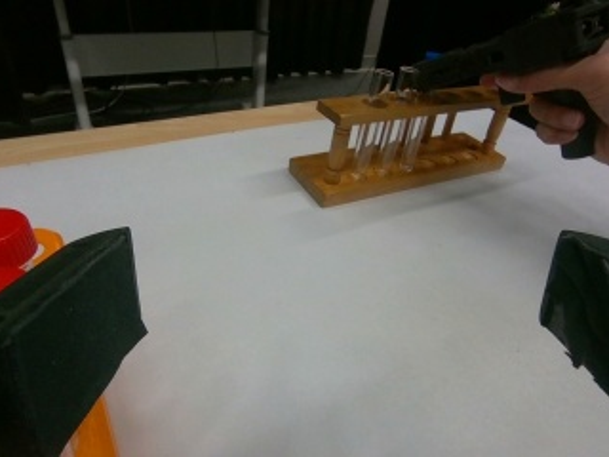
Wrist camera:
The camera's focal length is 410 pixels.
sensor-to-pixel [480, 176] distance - 17.7 inches
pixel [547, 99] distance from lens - 11.8 inches
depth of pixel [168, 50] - 64.8 inches
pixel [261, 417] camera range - 8.2 inches
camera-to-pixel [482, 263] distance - 13.0 inches
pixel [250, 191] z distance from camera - 14.7 inches
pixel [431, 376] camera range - 9.5 inches
